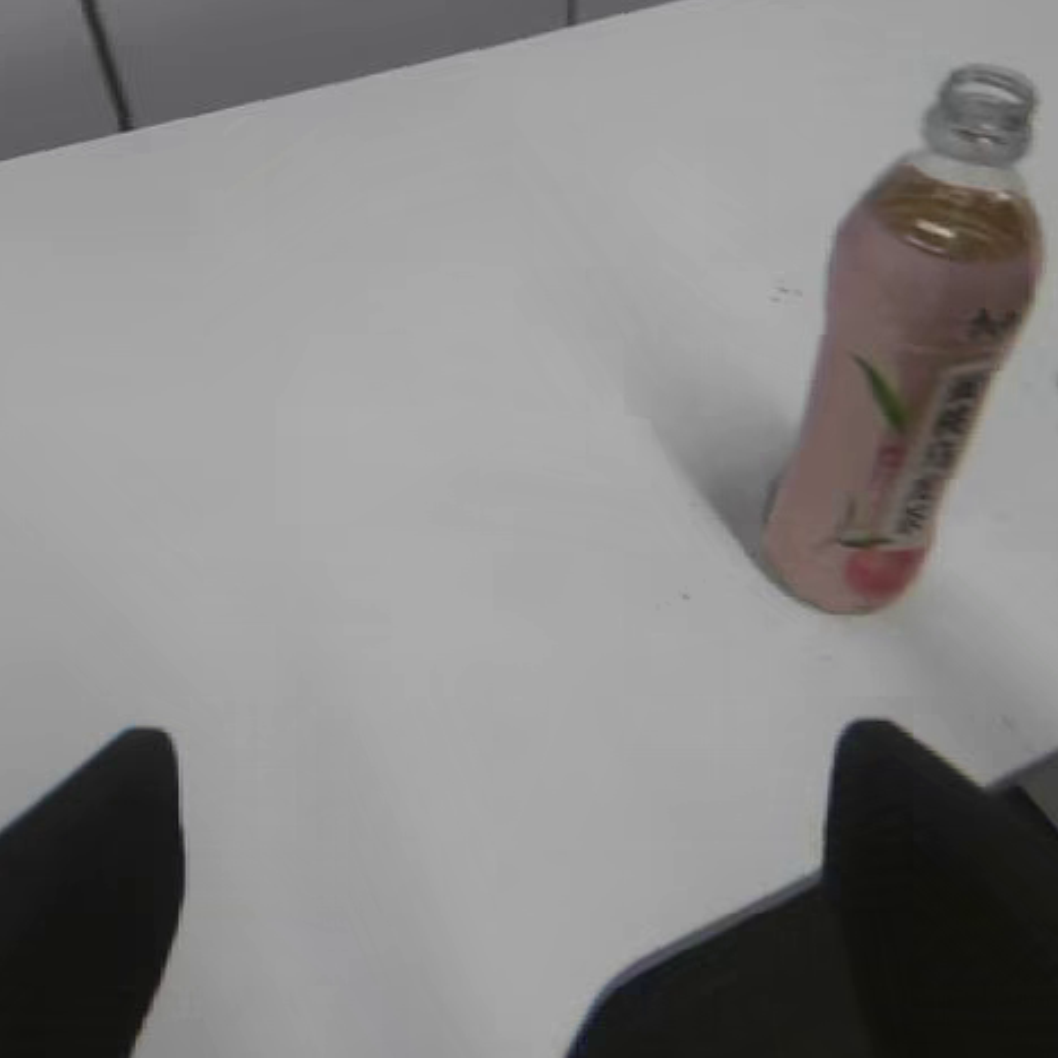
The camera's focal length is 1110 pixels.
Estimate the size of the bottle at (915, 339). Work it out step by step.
Physical size ≈ 19.7 cm
Opposite edges: (848, 611), (984, 67)
Size in the image = √((984 - 848)² + (611 - 67)²) = 561 px
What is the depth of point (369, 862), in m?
0.369
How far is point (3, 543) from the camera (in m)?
0.461
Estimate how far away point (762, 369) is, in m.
0.525
